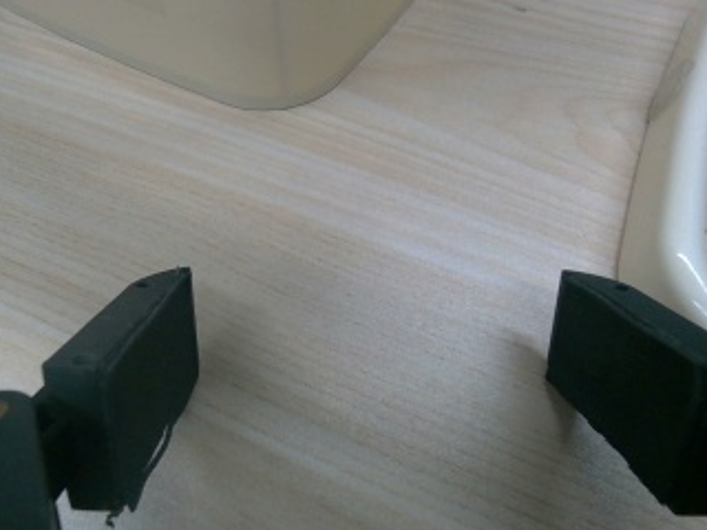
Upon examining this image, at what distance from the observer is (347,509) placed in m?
0.090

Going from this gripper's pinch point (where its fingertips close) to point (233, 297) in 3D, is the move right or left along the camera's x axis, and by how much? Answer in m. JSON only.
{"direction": "left", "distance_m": 0.031}

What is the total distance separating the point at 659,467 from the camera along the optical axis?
0.070m

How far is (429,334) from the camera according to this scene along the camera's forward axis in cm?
10.8

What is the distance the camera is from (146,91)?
0.143m

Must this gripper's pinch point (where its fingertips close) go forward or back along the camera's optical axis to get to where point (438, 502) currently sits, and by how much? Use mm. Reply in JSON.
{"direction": "back", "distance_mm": 21}

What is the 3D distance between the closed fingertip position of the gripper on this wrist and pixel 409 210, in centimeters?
2.6

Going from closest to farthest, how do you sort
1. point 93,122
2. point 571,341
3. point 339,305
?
1. point 571,341
2. point 339,305
3. point 93,122

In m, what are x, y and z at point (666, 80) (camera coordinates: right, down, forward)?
(0.093, -0.055, 0.147)

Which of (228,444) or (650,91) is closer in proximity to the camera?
(228,444)

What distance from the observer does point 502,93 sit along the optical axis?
0.147 meters

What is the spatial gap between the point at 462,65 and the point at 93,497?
149 mm

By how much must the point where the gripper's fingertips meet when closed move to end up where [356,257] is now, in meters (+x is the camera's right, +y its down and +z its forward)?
(-0.003, -0.008, 0.005)

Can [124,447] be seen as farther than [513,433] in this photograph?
No

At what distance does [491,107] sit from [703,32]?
0.062 meters

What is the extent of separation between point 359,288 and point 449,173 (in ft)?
0.142

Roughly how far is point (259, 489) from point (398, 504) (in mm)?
27

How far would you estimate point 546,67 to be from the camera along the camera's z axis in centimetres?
15.4

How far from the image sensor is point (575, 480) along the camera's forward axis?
0.311 feet

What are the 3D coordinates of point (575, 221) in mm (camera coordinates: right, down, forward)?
(56, -11, 125)

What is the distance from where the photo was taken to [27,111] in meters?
0.137

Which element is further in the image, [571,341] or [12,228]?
[12,228]

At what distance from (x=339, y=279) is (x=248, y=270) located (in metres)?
0.022

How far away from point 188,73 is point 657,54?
0.149 m

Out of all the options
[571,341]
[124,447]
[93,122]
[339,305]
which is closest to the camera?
[124,447]

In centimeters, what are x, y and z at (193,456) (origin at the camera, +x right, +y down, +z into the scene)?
(-3.2, 3.8, 9.4)

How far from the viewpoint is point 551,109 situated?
145mm
